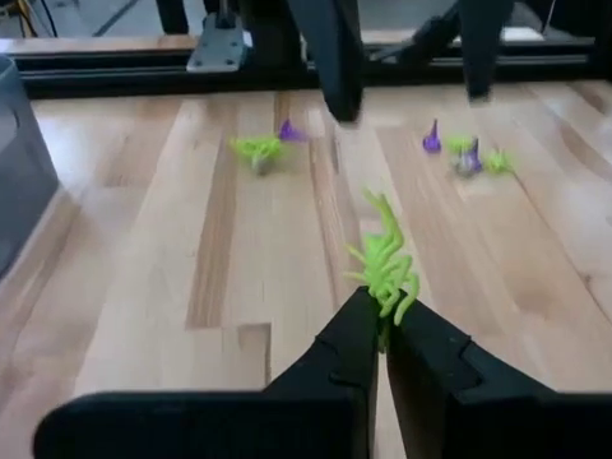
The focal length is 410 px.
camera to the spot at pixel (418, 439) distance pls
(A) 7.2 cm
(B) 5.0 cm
(A)
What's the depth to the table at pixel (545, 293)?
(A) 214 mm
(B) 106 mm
(A)
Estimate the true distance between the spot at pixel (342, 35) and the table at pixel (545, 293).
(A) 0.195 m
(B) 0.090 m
(A)
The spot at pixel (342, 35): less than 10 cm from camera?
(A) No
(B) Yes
(B)
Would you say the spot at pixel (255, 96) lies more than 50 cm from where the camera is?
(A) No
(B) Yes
(A)
